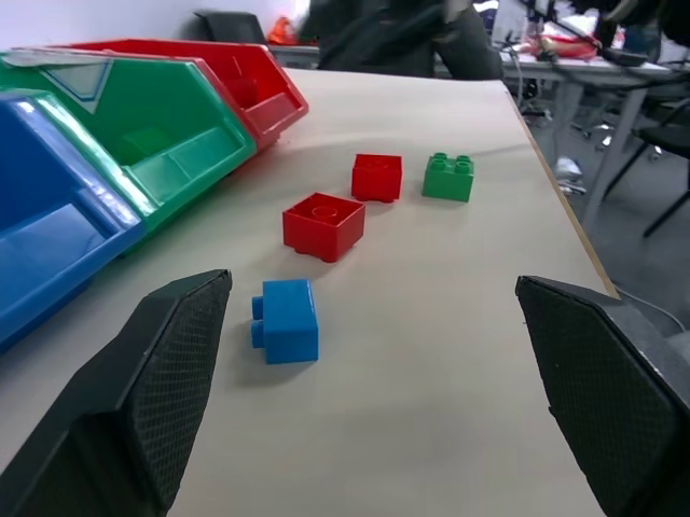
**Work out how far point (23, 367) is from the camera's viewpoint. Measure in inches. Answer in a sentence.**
The camera is separated from point (23, 367) by 5.9 inches.

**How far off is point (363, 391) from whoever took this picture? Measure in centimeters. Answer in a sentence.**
Looking through the camera, point (363, 391) is about 14.8 centimeters away.

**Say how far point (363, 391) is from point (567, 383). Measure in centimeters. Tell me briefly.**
Straight-line distance, point (363, 391) to point (567, 383): 8.0 centimeters.

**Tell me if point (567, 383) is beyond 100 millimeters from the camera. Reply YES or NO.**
NO.

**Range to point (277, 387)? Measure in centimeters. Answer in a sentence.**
Point (277, 387) appears at a camera distance of 14.9 centimeters.

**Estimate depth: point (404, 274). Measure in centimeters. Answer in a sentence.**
The distance between the lens and point (404, 274) is 21.4 centimeters.

